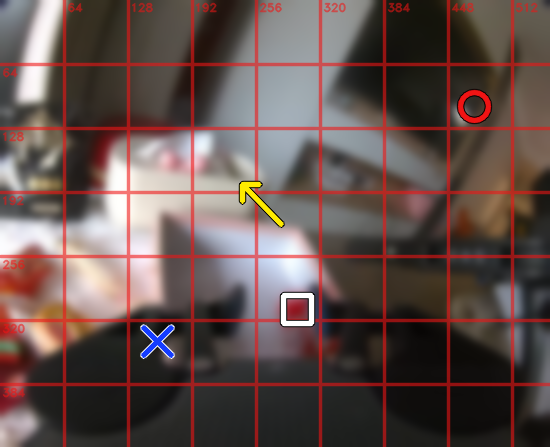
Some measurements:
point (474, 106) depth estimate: 1558 mm.
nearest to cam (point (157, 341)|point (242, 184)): Point (157, 341).
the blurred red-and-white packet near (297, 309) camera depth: 316 mm.
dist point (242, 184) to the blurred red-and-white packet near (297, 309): 179 mm.
